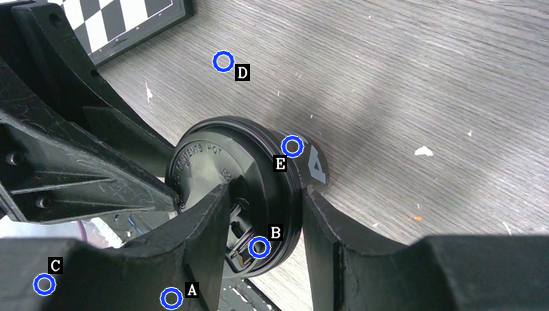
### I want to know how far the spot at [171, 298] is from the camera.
The distance from the camera to the spot at [171, 298] is 6 cm.

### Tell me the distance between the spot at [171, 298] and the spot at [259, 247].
The segment joining the spot at [171, 298] and the spot at [259, 247] has a length of 8 cm.

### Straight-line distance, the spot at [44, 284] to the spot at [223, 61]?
Straight-line distance, the spot at [44, 284] to the spot at [223, 61]: 25 cm.

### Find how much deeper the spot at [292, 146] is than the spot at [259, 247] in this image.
The depth of the spot at [292, 146] minus the depth of the spot at [259, 247] comes out to 4 cm.

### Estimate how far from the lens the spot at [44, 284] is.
The camera sees the spot at [44, 284] at a depth of 3 cm.

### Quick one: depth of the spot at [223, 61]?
The range from the camera to the spot at [223, 61] is 26 cm.

